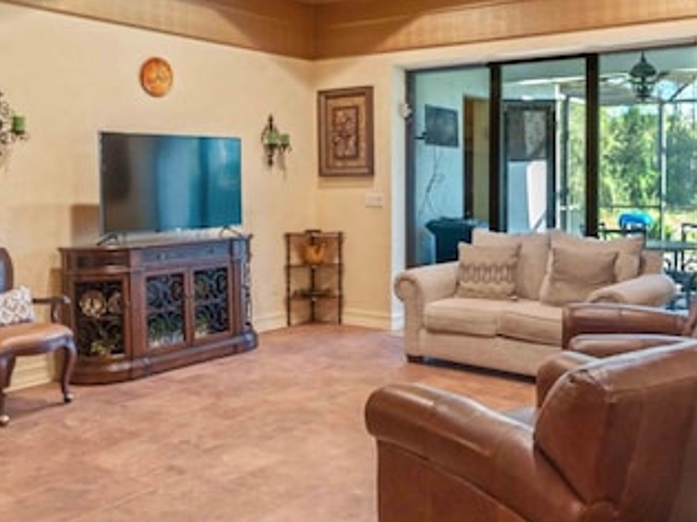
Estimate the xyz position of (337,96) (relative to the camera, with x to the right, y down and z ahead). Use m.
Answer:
(-0.10, -1.58, 6.96)

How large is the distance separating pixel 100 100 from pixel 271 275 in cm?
222

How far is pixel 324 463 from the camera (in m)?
3.70

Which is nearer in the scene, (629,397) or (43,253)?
(629,397)

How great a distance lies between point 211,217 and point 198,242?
29cm

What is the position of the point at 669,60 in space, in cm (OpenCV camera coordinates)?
(247, -154, 535)

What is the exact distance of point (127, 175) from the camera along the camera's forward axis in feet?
17.4

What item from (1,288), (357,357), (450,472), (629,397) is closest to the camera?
(629,397)

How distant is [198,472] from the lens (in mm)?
3662

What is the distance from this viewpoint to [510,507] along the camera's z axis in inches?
85.6

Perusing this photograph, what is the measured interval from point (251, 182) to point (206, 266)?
1.14 m

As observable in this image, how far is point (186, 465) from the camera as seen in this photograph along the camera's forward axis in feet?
12.3

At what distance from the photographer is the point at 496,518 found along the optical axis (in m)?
2.23

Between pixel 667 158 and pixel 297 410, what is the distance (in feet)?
11.1

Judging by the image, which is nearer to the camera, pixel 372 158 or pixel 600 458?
pixel 600 458

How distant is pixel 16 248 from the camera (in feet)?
16.8

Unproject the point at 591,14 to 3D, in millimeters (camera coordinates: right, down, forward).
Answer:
(1890, -1914, 5426)

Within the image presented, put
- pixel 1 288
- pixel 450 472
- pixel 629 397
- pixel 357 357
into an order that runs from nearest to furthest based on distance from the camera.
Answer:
pixel 629 397 → pixel 450 472 → pixel 1 288 → pixel 357 357

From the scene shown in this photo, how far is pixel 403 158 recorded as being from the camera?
683cm

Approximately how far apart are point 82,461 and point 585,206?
4118mm

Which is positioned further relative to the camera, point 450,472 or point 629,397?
point 450,472

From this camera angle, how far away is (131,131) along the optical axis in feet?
18.5

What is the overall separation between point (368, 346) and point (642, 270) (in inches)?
90.7
